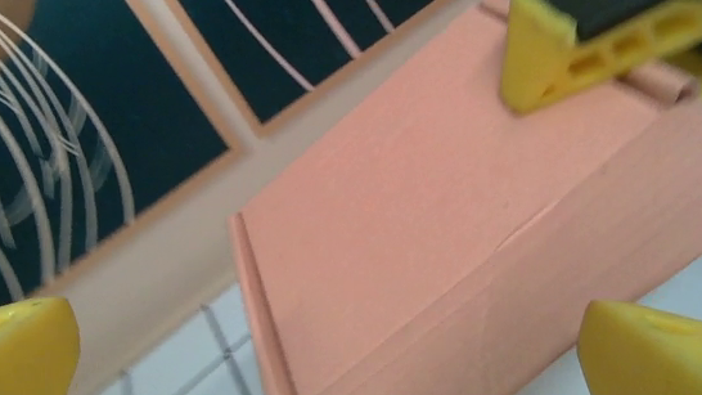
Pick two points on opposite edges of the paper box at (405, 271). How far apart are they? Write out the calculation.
True size ≈ 14.7 cm
Edge pixels: (263, 381), (637, 93)
Size in pixels = √((637 − 263)² + (381 − 93)²) = 472 px
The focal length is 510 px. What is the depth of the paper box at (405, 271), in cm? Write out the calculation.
Depth = focal length × true size ÷ size in pixels = 510 × 14.7 ÷ 472 = 15.9 cm
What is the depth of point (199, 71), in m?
0.543
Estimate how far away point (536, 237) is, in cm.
14.2
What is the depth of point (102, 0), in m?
0.498
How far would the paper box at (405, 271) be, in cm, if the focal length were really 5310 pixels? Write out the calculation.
Depth = focal length × true size ÷ size in pixels = 5310 × 14.7 ÷ 472 = 165.4 cm
